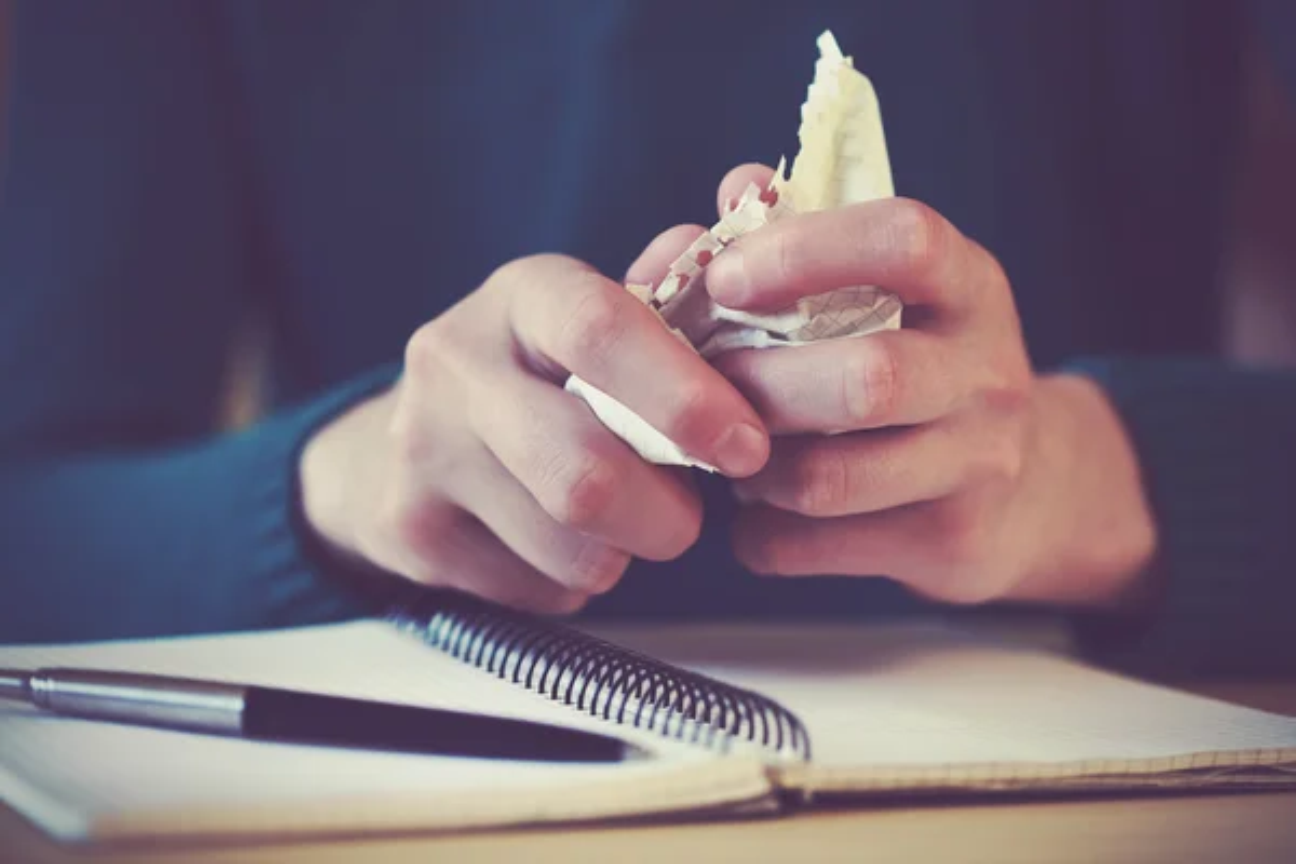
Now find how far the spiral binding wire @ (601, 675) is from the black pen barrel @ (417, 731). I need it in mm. 47 millimetres
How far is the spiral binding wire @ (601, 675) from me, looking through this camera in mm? 390 millimetres
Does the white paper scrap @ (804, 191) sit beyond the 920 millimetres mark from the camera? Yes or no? no
